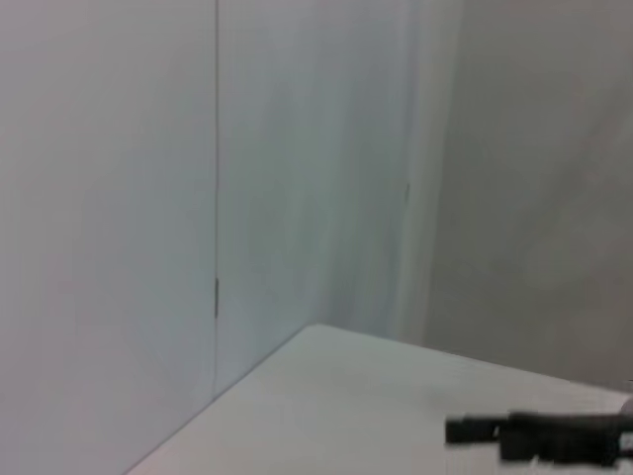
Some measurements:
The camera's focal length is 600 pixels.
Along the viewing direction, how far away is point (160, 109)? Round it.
20 inches
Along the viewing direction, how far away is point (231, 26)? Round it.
23 inches
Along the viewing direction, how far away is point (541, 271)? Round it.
54 inches
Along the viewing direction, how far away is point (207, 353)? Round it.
25 inches
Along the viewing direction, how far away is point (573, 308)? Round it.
54 inches
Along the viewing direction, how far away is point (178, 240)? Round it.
22 inches
